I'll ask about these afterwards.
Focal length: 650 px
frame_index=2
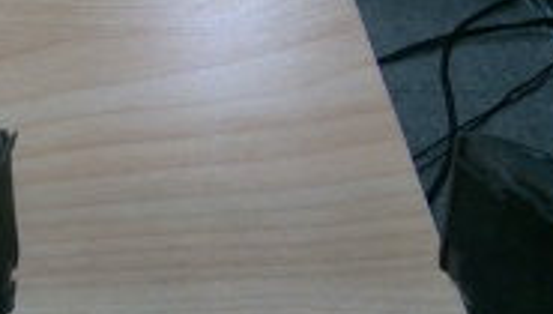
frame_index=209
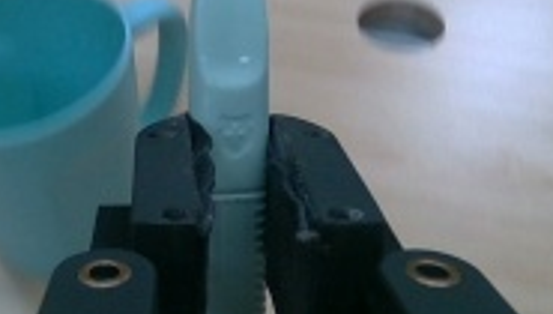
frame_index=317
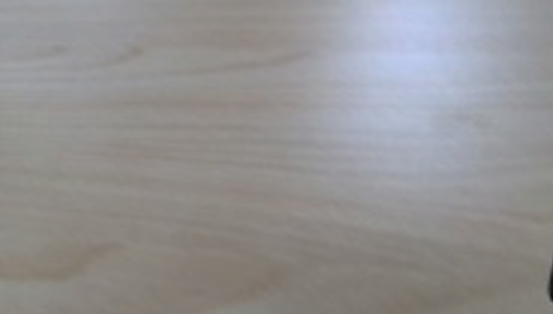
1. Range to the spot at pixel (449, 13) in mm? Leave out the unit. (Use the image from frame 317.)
264
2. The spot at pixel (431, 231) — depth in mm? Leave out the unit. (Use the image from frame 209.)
298
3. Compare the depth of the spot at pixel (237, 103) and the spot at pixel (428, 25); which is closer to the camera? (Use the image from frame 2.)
spot at pixel (237, 103)
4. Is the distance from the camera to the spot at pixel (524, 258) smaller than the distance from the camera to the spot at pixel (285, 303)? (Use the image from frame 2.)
Yes.
